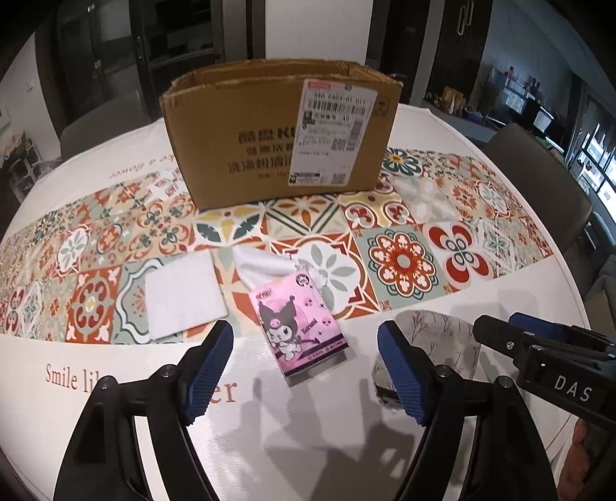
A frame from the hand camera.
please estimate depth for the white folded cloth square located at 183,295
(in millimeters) Approximately 201 mm.
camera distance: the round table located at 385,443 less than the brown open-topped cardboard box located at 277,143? yes
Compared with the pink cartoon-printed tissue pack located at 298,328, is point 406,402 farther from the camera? no
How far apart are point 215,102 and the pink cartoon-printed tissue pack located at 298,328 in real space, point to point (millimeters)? Straight line: 198 mm.
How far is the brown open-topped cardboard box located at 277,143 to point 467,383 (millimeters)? The distance is about 236 mm.
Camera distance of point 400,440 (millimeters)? About 140 mm from the camera.
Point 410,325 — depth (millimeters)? Somewhere near 172 mm.
